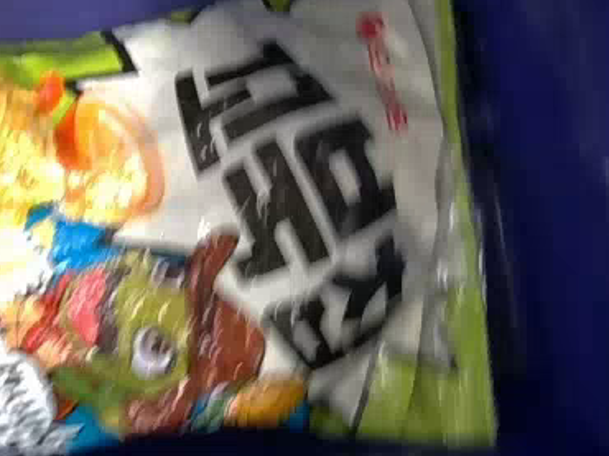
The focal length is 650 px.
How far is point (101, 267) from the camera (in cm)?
20.0
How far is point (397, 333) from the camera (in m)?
0.210
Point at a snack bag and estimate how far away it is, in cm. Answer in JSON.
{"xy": [183, 223], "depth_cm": 20.0}
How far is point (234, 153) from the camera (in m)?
0.203
